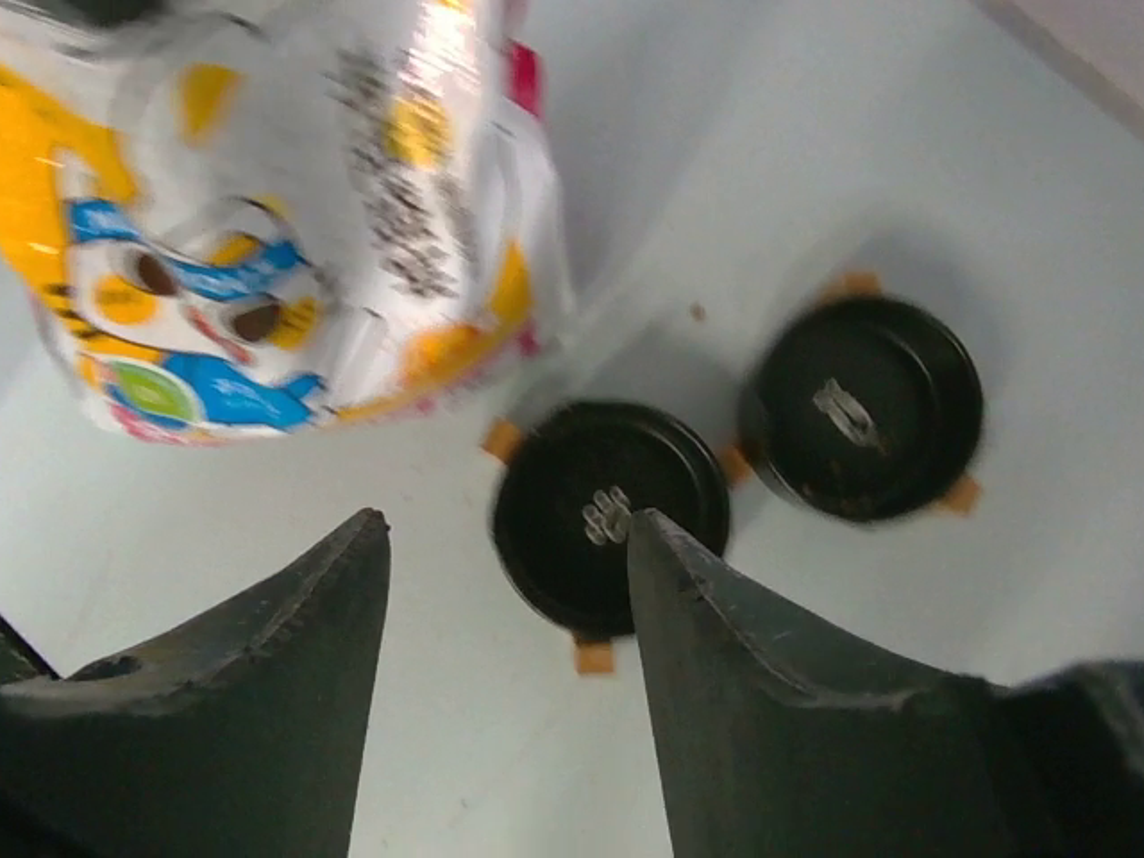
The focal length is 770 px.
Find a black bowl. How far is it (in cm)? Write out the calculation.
Pixel: (862, 406)
Opposite edges: (801, 501), (935, 318)
Size in pixels = √((935 - 801)² + (501 - 318)²) = 227 px
True size ≈ 12.5 cm
Depth = focal length × true size / size in pixels = 770 × 12.5 / 227 = 42.4 cm
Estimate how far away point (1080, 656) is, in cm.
45.2
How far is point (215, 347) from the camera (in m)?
0.304
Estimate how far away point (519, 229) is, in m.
0.333
